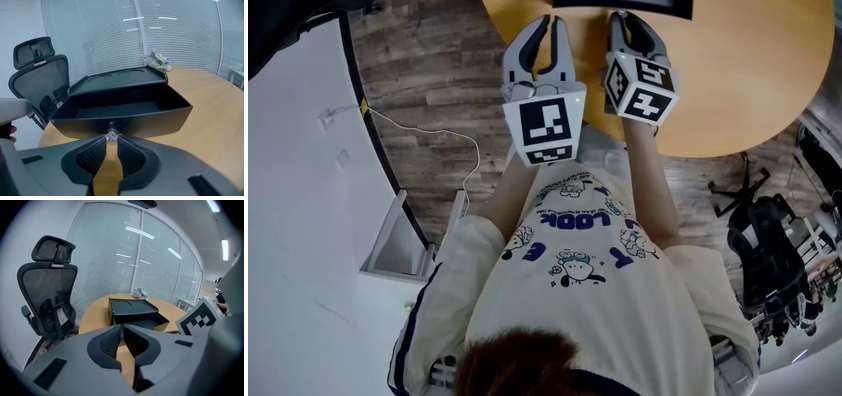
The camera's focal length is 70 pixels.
* **estimated depth of the black box @ (117, 80) (millimeters):** 183
* **estimated depth of the surface at (62, 69) (millimeters):** 483
* **estimated depth of the surface at (88, 70) (millimeters):** 757
